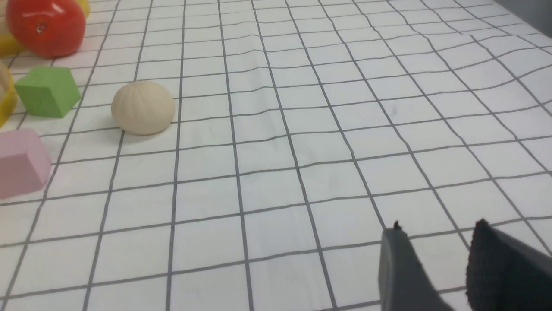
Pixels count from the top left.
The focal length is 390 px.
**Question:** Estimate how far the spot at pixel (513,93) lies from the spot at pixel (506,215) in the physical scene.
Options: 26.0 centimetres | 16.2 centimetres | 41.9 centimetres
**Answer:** 16.2 centimetres

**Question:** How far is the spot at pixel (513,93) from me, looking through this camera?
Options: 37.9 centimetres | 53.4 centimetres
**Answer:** 37.9 centimetres

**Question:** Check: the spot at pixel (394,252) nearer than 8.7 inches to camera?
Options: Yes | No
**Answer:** Yes

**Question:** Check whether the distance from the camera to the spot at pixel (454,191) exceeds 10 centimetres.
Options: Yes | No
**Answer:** Yes

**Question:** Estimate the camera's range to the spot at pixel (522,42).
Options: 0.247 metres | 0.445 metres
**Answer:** 0.445 metres

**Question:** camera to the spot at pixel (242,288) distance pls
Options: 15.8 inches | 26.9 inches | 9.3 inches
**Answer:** 9.3 inches

